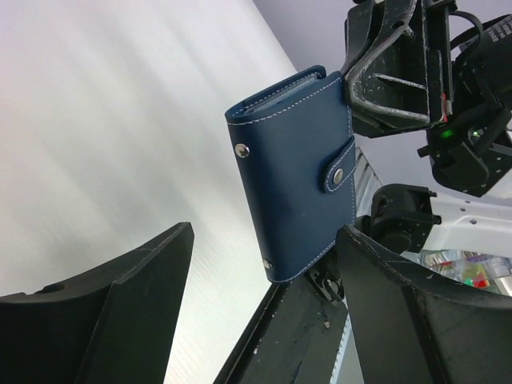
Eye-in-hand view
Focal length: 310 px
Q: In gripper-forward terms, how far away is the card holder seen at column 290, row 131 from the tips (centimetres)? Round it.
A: 3 centimetres.
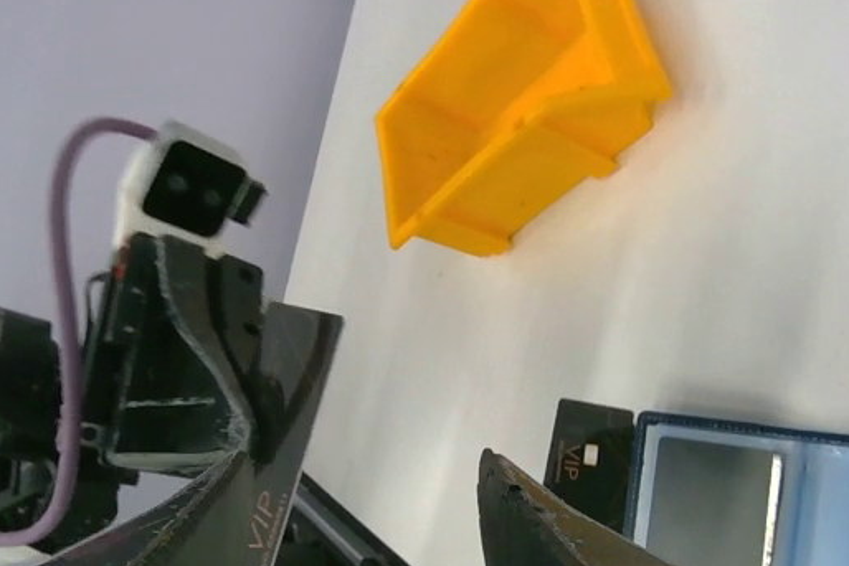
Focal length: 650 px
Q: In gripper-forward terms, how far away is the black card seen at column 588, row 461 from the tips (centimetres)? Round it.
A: 12 centimetres.
